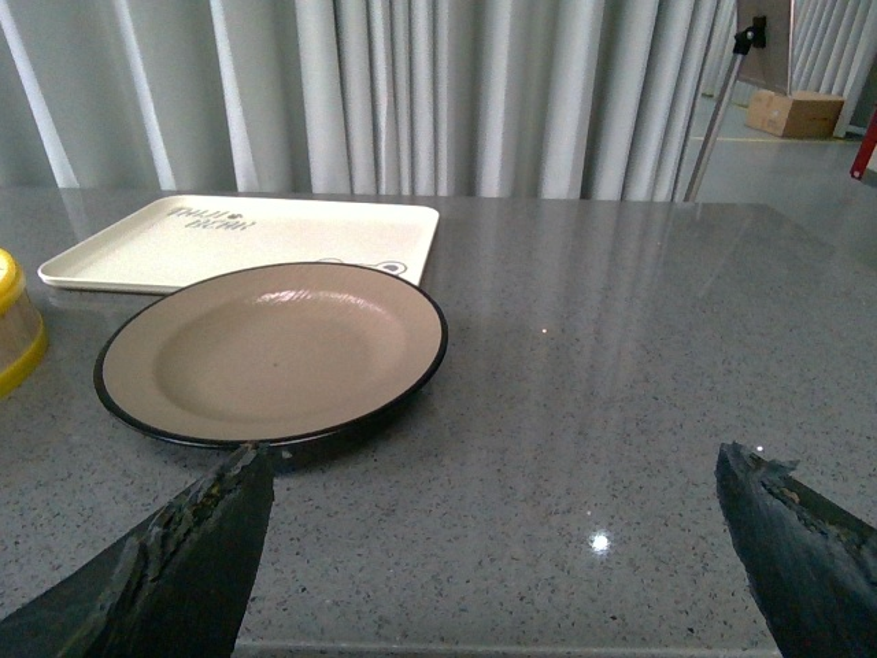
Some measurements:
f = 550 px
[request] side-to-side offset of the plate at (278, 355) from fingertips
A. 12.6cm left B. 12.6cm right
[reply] A. 12.6cm left
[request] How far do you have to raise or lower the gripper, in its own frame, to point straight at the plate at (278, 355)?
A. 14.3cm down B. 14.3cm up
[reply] A. 14.3cm down
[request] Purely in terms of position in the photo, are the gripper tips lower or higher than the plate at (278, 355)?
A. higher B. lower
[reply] B. lower
